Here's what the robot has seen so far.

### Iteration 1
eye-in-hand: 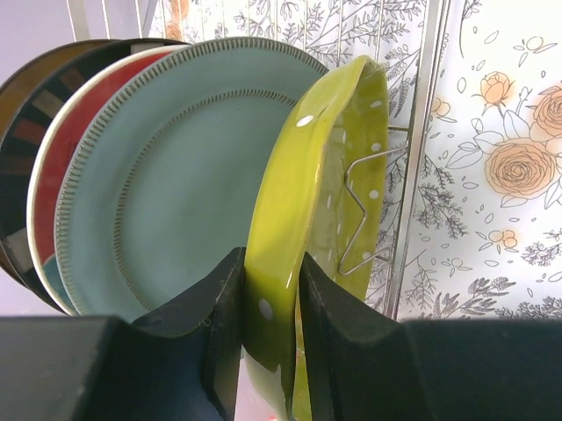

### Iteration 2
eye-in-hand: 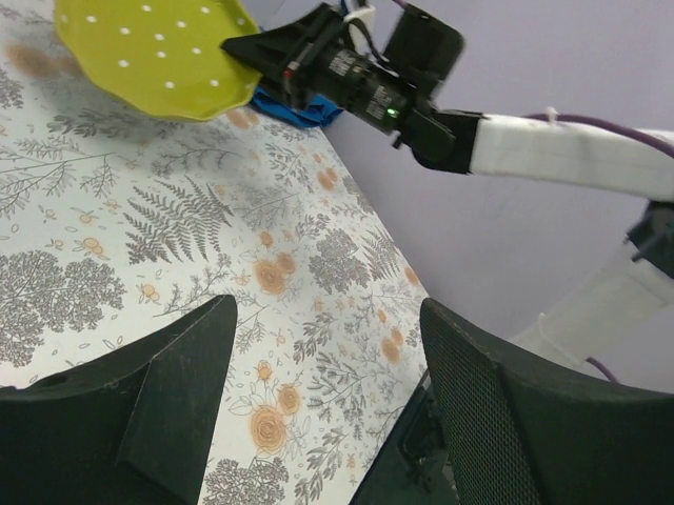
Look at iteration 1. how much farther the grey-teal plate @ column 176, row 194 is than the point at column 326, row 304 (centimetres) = 12.1
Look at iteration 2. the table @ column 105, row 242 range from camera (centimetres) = 35.1
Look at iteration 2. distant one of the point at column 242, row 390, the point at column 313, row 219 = point at column 313, row 219
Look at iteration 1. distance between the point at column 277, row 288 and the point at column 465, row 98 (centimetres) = 20.2
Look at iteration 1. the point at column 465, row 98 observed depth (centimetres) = 23.3
